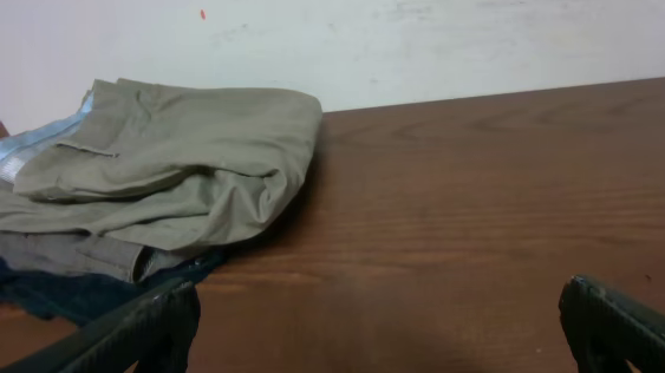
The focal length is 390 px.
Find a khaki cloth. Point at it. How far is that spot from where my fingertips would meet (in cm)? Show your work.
Where the fingertips would meet: pixel (377, 297), depth ≈ 9.5 cm
Khaki cloth: pixel (174, 174), depth ≈ 29.8 cm
Ahead = object depth - fingertip depth = 29.8 - 9.5 = 20.3 cm
Right of the fingertips ≈ -16.1 cm
Down from the fingertips ≈ -2.4 cm
Total distance = √(ahead² + right² + down²) = √(20.3² + (-16.1)² + (-2.4)²) = 26.0 cm
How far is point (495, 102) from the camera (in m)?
0.602
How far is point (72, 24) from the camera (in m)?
0.529
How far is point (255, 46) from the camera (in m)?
0.564
